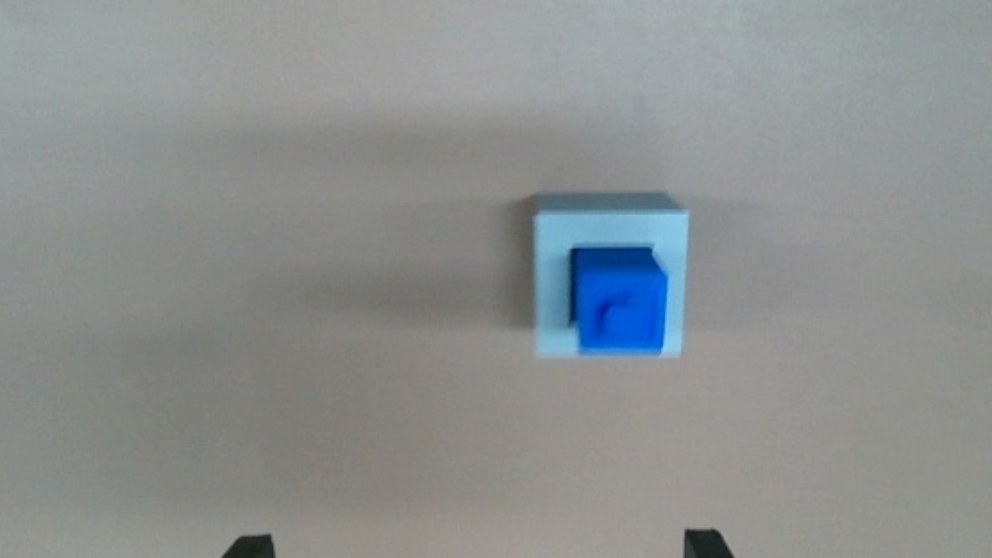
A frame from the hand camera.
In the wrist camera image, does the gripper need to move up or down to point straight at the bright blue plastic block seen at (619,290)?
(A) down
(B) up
B
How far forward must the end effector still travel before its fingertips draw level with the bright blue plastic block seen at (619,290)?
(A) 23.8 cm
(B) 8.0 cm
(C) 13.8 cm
A
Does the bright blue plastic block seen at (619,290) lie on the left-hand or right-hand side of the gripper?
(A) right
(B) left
A
